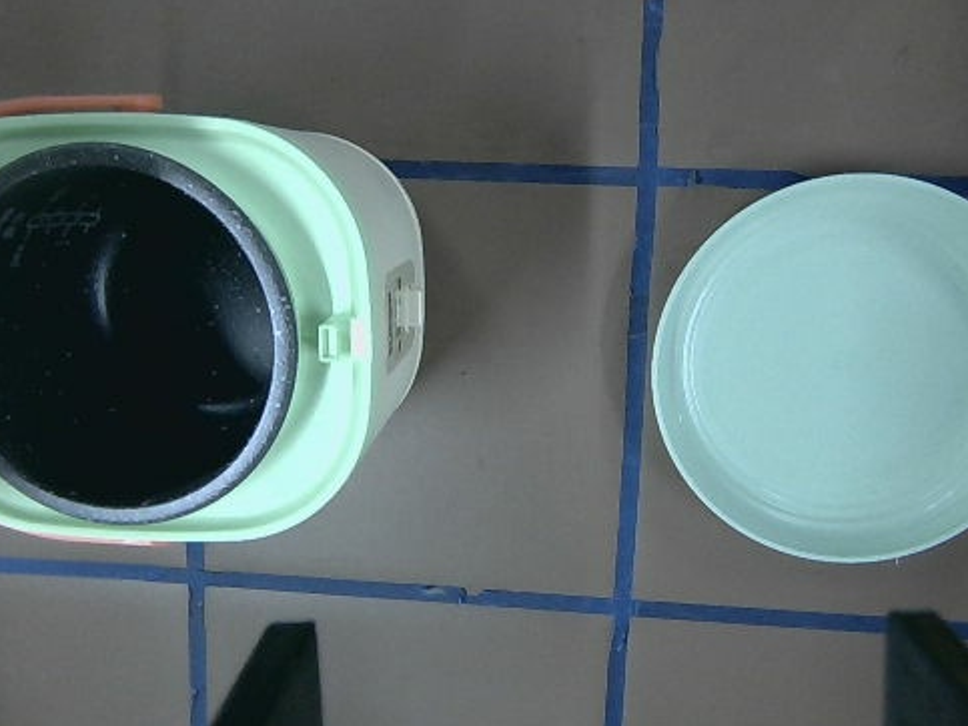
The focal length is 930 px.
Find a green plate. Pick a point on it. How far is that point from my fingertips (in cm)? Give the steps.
Where the fingertips would meet: pixel (597, 641), depth ≈ 16.0 cm
Green plate: pixel (858, 349), depth ≈ 47.9 cm
Ahead = object depth − fingertip depth = 47.9 − 16.0 = 31.9 cm
Right of the fingertips ≈ 15.7 cm
Down from the fingertips ≈ -3.1 cm
Distance = √(ahead² + right² + down²) = √(31.9² + 15.7² + (-3.1)²) = 35.7 cm
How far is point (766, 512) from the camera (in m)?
0.490
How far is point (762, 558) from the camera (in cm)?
50.8
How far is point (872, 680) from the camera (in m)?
0.513
